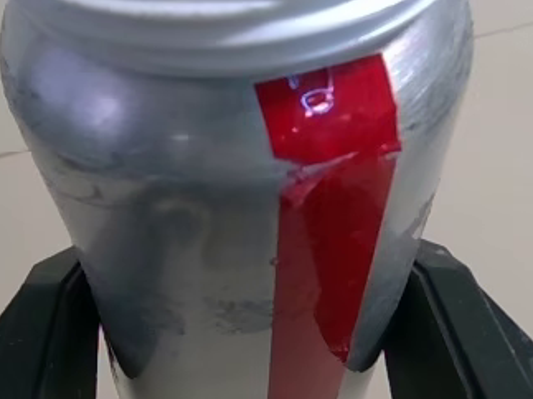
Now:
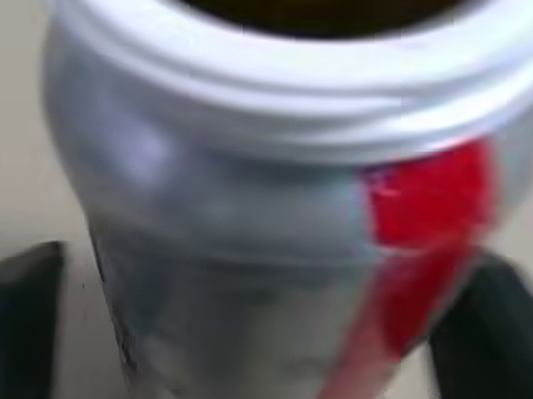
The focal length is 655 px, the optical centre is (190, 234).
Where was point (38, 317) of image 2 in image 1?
on the gripper
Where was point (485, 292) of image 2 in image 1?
on the gripper
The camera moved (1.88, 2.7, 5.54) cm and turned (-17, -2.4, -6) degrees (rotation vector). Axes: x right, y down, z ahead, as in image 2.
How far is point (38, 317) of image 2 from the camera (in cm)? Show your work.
In image 1: it moves with the camera, so can't triangulate
Depth ~ 10.6 cm
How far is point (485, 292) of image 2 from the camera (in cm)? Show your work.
In image 1: it moves with the camera, so can't triangulate
Depth ~ 9.7 cm
